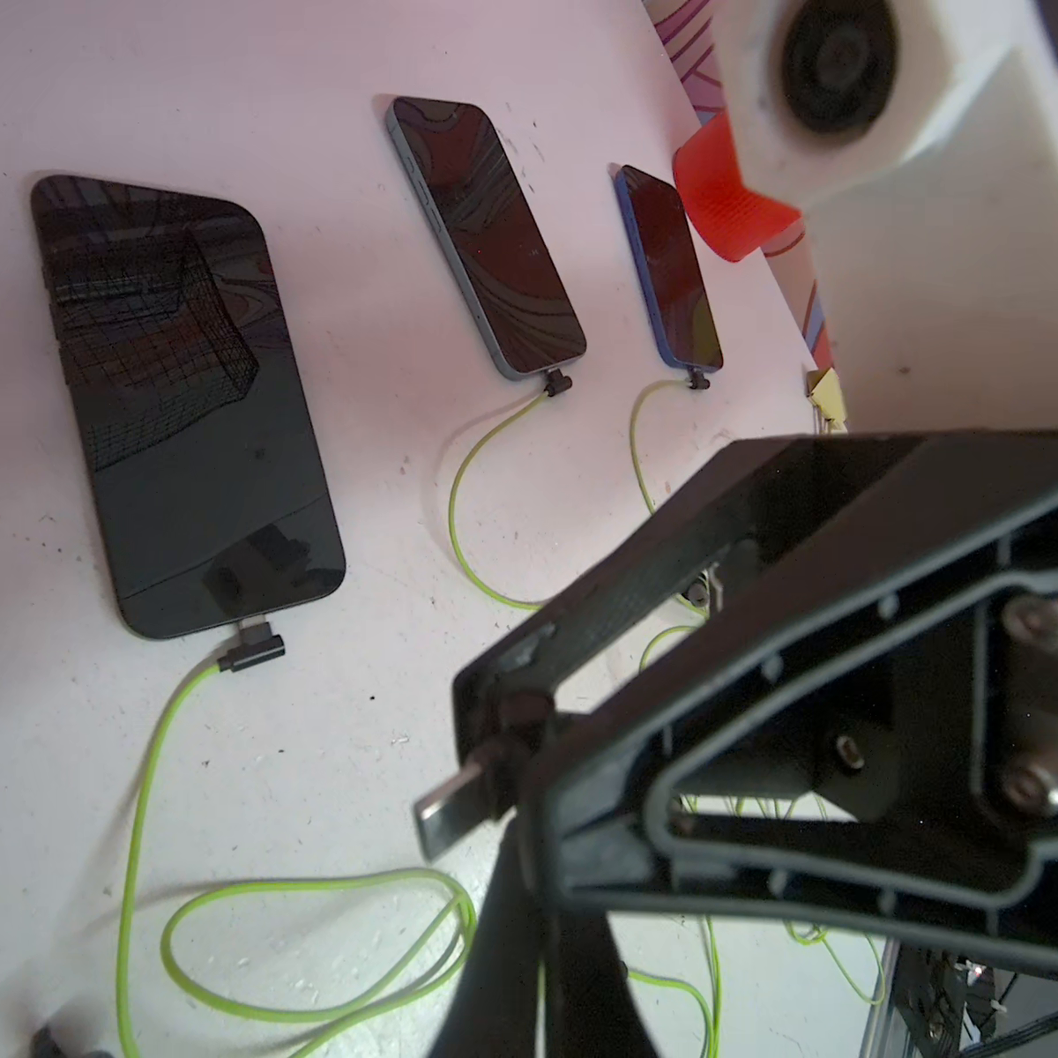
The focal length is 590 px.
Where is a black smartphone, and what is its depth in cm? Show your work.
Location: (215, 516)
Edge pixels: (136, 186), (240, 618)
Apparent size = √((240 − 136)² + (618 − 186)²) = 444 px
True size ≈ 14.9 cm
Distance = focal length × true size / apparent size = 590 × 14.9 / 444 = 19.8 cm
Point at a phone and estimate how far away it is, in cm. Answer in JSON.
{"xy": [444, 137], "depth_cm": 31.8}
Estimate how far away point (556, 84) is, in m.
0.42
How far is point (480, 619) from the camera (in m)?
0.26
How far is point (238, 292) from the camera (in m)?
0.22
